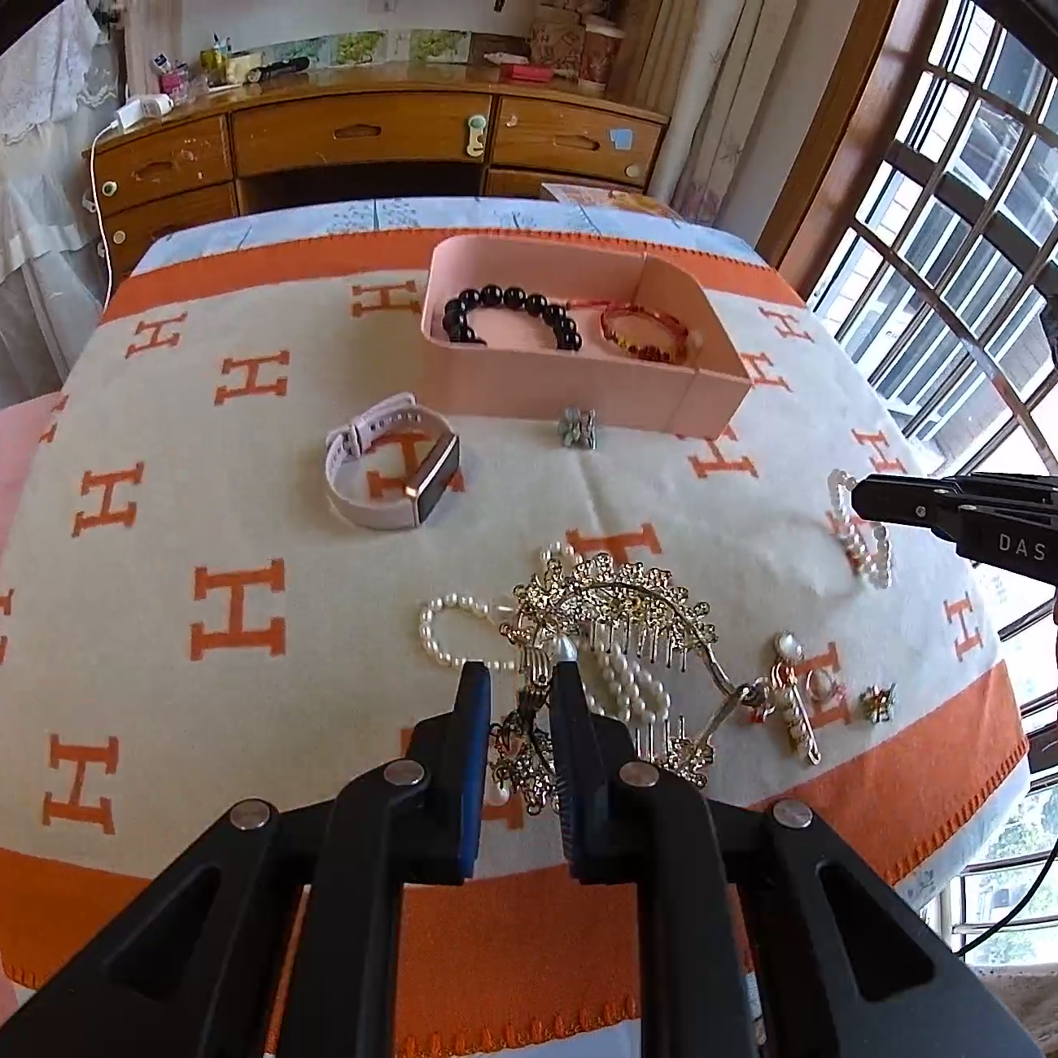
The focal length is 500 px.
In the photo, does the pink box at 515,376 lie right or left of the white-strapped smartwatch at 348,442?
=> right
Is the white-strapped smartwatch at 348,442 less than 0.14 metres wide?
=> Yes.
